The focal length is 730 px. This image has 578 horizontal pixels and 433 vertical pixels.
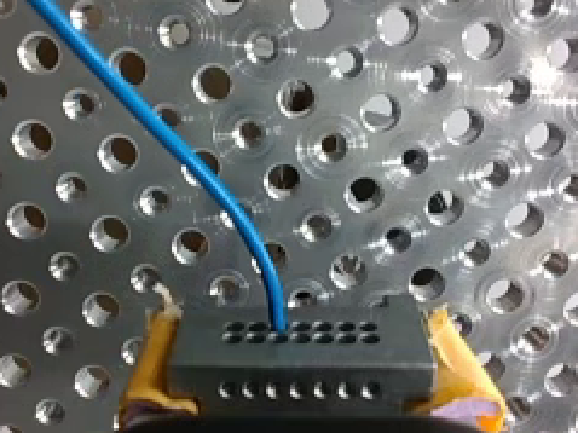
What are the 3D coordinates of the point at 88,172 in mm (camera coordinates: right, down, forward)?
(-48, -10, 176)

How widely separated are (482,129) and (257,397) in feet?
0.315

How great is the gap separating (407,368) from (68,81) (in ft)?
0.354

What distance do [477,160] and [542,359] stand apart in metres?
0.056

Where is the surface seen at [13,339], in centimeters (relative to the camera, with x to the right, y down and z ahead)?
(-7.0, 3.1, 18.5)

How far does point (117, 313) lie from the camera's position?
0.613 ft

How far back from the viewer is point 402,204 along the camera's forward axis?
17.9 cm

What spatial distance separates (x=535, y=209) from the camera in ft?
0.591

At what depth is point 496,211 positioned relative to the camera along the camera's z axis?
180mm

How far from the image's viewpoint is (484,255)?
0.183 m

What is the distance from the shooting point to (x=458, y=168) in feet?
0.581

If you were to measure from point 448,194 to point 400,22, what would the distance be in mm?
43

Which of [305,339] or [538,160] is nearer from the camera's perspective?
[305,339]

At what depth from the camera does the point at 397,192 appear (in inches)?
7.01

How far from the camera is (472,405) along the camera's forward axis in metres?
0.113

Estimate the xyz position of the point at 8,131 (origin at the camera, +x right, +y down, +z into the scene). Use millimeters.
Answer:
(-66, -20, 173)

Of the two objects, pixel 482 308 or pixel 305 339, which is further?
pixel 482 308

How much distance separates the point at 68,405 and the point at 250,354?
0.325 ft

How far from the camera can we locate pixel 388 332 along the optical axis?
11.4 centimetres

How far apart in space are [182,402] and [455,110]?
10.0 cm
